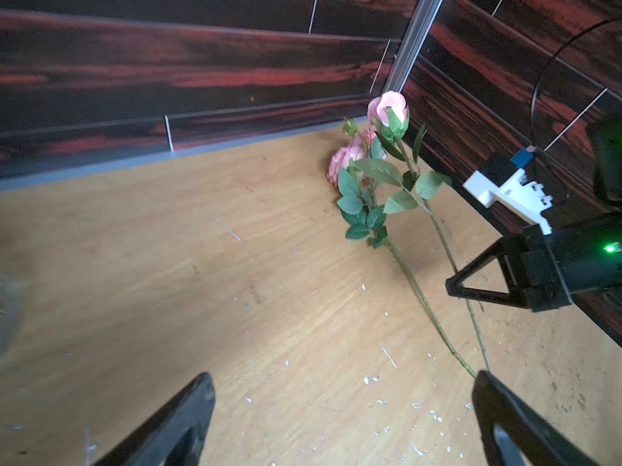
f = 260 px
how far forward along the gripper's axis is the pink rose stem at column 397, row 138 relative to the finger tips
Approximately 344 mm.

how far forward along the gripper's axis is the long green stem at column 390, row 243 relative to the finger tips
Approximately 309 mm.

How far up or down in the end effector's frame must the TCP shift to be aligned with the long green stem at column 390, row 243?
It's 113 mm down in the gripper's frame.

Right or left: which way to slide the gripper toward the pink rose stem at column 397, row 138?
For the pink rose stem at column 397, row 138, it's right.

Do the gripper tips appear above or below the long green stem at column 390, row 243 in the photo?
The gripper tips appear below the long green stem at column 390, row 243 in the photo.

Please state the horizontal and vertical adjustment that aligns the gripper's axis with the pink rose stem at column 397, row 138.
You'd move 88 mm right and 34 mm up.

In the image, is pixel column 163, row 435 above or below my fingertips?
In the image, pixel column 163, row 435 is below the fingertips.

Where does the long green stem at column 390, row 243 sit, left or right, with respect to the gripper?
The answer is right.

